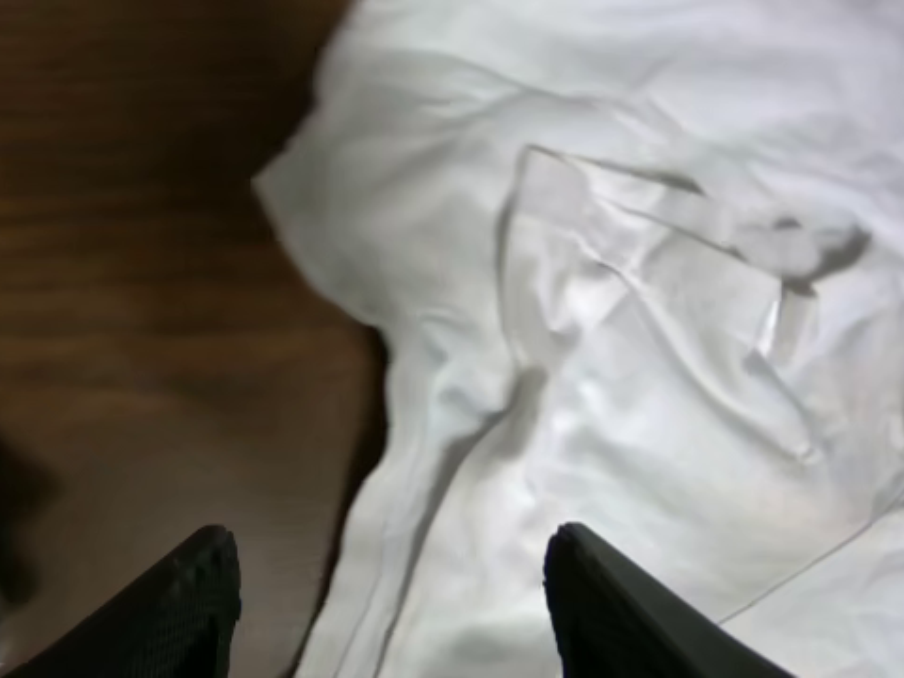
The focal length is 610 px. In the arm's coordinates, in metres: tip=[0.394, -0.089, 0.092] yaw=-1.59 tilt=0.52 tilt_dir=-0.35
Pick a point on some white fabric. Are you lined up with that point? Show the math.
White fabric: at (807, 102)
Where the gripper would land: (332, 456)
Error right in the picture ~ 0.177 m
Error up in the picture ~ 0.130 m
Picture right, in the arm's axes = (cos(yaw), sin(yaw)) = (cos(-1.59), sin(-1.59)) = (-0.019, -1.000)
Picture up, in the arm's axes = (-sin(yaw), cos(yaw)) = (1.000, -0.019)
Move = error right * picture right + error up * picture up = 0.177 * (-0.019, -1.000) + 0.130 * (1.000, -0.019) = (0.127, -0.179) m
New position = tip + move = (0.394, -0.089) + (0.127, -0.179) = (0.521, -0.268) m
Length of the move = sqrt(0.127**2 + (-0.179)**2) = 0.219 m
Lined up (within 0.02 m)? 0.219 >= 0.02, so no
